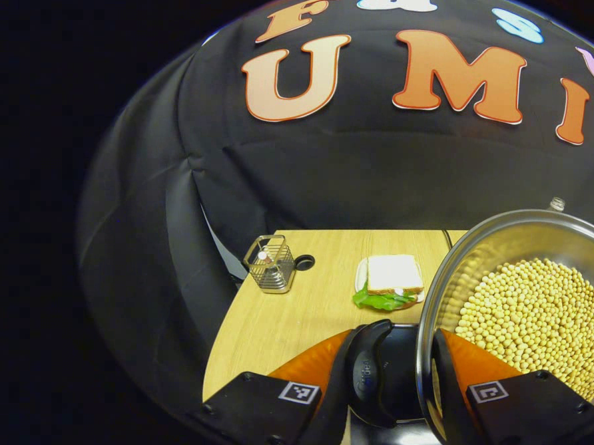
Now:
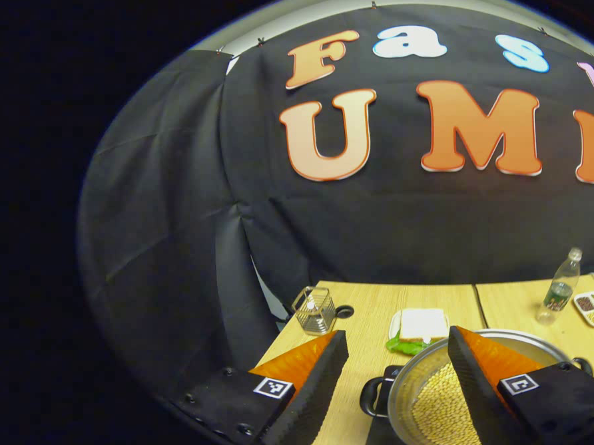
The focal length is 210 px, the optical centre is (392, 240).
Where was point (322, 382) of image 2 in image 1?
on the gripper
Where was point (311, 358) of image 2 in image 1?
on the gripper
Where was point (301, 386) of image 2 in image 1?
on the gripper
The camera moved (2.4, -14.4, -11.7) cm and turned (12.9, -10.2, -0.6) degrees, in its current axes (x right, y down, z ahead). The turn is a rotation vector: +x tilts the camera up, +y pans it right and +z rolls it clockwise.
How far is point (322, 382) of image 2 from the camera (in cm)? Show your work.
Same point in image 1: it moves with the camera, so can't triangulate
Depth ≈ 8.2 cm
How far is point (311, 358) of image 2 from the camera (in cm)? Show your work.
Same point in image 1: it moves with the camera, so can't triangulate
Depth ≈ 9.7 cm
